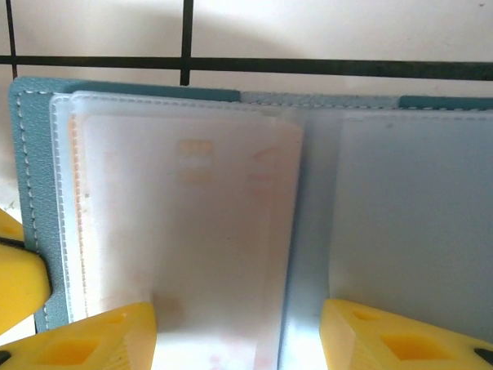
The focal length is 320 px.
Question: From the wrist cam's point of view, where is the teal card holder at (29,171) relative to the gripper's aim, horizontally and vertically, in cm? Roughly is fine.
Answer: 5cm left / 4cm up

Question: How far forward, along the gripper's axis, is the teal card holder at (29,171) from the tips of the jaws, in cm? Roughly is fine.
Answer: 1cm

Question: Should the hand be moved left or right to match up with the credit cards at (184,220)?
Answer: left

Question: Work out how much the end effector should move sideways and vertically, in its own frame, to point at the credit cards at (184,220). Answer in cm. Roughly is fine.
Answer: 1cm left / 3cm up

